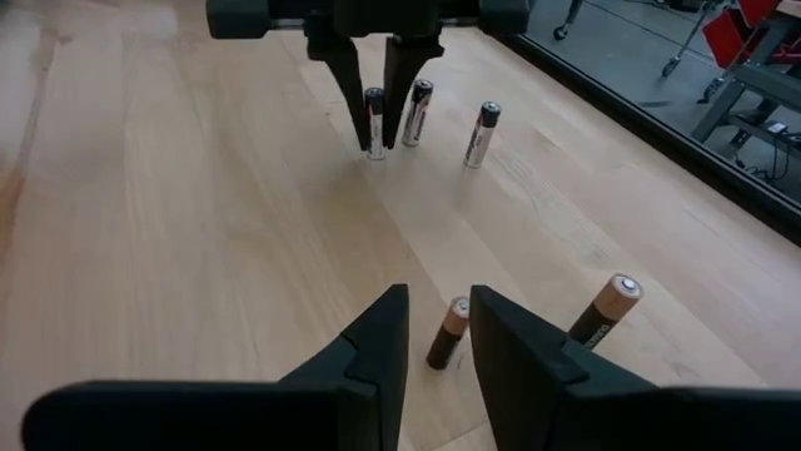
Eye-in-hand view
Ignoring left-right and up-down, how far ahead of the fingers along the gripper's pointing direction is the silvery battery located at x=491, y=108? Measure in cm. Still 19 cm.
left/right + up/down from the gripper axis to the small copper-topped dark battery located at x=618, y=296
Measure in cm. The gripper should go 8 cm right and 3 cm down.
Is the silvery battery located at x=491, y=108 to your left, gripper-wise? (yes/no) No.
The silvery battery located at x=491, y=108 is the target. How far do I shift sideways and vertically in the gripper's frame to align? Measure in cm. The alignment correction needed for the silvery battery located at x=491, y=108 in the tool frame is 5 cm right and 4 cm up.
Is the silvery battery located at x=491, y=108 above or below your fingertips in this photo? In the photo, the silvery battery located at x=491, y=108 is above the fingertips.
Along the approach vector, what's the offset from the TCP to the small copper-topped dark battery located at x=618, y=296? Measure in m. Approximately 0.05 m.
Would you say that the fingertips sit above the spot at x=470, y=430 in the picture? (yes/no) Yes.
